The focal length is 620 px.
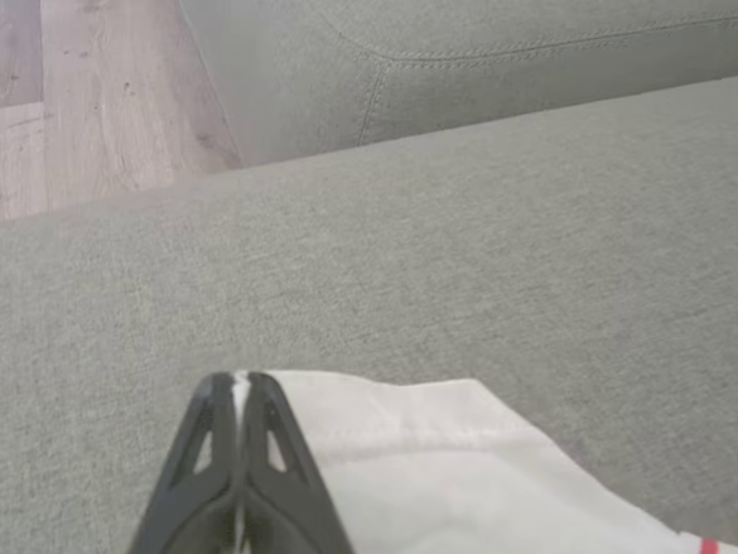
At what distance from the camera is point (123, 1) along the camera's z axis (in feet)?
4.021

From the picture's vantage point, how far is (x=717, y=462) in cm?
19.3

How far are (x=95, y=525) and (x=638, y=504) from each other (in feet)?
0.500

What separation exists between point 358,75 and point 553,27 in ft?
0.453

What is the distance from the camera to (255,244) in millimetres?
253

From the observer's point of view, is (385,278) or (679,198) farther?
(679,198)

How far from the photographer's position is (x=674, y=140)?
1.064 feet

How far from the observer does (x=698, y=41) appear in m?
0.519

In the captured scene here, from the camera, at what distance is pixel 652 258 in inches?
10.04

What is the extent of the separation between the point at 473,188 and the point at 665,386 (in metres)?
0.116

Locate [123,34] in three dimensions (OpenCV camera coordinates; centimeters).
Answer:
(-46.2, -46.2, 114.1)

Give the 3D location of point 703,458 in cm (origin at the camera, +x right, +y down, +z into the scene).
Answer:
(9.5, 5.3, 19.4)

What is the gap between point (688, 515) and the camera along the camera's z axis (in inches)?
7.10

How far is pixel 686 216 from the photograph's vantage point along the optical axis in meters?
0.276

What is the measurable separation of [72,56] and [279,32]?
73.3 cm

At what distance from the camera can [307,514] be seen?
71mm

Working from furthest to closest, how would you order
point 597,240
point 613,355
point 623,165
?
1. point 623,165
2. point 597,240
3. point 613,355

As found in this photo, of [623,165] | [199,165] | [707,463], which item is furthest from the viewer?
[199,165]

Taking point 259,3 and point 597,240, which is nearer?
point 597,240

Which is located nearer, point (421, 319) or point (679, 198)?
point (421, 319)

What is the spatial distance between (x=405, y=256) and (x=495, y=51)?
0.271 meters

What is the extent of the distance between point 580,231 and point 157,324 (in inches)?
6.64

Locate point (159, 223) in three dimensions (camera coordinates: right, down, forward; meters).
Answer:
(-0.092, -0.024, 0.263)
